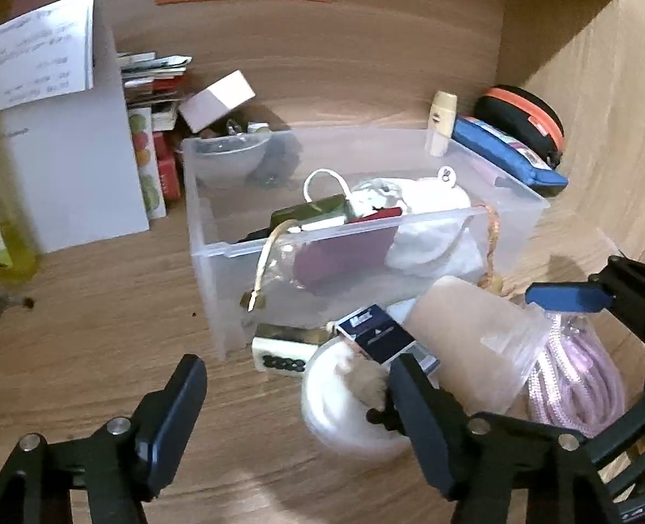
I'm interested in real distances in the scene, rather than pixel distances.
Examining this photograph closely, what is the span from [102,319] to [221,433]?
12.0cm

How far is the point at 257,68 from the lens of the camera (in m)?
0.34

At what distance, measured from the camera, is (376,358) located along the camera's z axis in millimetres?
145

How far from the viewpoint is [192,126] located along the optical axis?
0.29 m

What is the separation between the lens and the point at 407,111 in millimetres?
454

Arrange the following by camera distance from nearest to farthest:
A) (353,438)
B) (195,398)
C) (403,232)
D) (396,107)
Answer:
(195,398) < (353,438) < (403,232) < (396,107)

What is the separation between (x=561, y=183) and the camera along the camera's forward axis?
0.38 m

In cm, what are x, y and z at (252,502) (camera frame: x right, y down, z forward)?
(-2.9, 10.7, 11.8)

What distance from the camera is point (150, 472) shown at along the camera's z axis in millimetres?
57

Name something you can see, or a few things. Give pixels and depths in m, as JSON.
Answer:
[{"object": "white tub", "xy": [336, 411], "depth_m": 0.131}, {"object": "dark bottle", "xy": [308, 211], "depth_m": 0.217}]

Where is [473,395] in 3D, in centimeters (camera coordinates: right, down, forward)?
(6.8, 5.8, 12.9)

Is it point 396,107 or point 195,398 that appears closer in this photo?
point 195,398

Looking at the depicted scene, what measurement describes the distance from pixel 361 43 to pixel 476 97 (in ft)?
0.78

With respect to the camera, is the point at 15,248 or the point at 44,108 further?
the point at 15,248

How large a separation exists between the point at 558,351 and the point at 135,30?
476 millimetres

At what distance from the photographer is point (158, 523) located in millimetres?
101

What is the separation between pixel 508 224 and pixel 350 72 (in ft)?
0.98

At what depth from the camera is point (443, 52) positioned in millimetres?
409
